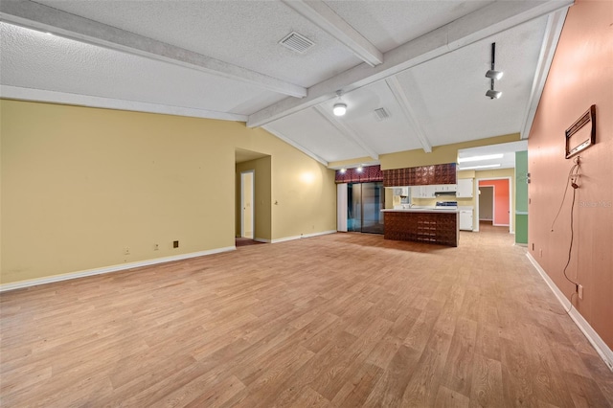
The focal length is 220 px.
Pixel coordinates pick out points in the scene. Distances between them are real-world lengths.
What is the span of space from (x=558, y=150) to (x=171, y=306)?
192 inches

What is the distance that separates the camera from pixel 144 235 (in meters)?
4.14

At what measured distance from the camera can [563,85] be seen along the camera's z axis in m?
2.44

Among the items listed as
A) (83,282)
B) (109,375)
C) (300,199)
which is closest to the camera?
(109,375)

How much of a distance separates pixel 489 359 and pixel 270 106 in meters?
5.09

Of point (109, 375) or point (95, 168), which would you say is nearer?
point (109, 375)

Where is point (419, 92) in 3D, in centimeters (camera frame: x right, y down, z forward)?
(203, -201, 402)

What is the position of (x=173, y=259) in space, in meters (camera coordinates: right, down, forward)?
(-2.66, 1.10, 4.47)

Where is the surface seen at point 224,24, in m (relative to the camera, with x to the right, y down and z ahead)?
(-0.89, -1.95, 2.43)

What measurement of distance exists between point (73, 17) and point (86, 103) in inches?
70.2

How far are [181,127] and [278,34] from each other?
3.00 m

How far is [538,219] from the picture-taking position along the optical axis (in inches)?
143

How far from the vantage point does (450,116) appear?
4.67 m

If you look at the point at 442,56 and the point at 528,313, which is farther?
the point at 442,56

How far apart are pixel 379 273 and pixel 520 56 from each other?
3578 mm

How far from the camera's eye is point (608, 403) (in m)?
1.24

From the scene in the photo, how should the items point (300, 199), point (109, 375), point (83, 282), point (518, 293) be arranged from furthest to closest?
point (300, 199), point (83, 282), point (518, 293), point (109, 375)

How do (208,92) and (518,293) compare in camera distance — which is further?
(208,92)

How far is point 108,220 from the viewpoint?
3.79 metres

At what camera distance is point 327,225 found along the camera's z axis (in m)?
8.33

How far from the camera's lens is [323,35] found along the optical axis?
8.80 ft

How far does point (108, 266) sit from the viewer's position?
3.76 meters

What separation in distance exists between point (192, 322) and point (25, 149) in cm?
359
